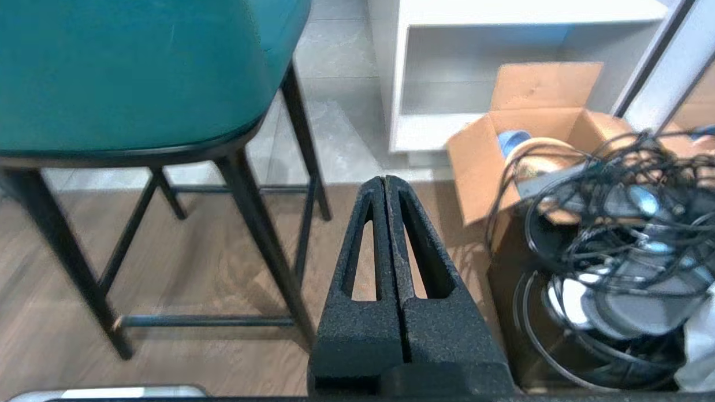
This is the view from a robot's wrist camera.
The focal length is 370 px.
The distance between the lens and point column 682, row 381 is 19.1 in.
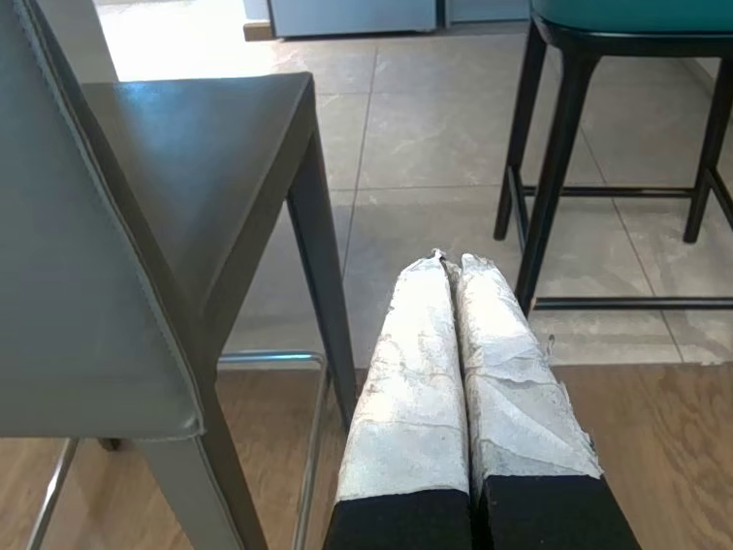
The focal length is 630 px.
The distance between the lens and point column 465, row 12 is 98.2 in.
